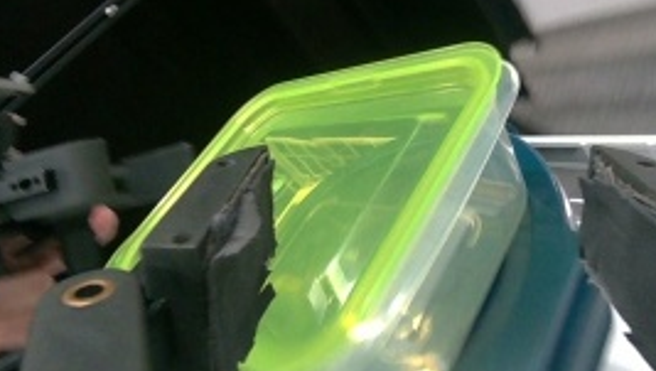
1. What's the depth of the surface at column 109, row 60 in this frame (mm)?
About 1169 mm.
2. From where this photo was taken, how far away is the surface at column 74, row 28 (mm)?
1071 mm.
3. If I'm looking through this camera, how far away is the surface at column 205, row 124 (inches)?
The surface at column 205, row 124 sits about 52.4 in away.
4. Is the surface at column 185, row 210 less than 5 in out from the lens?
yes
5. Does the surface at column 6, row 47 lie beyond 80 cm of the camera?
yes
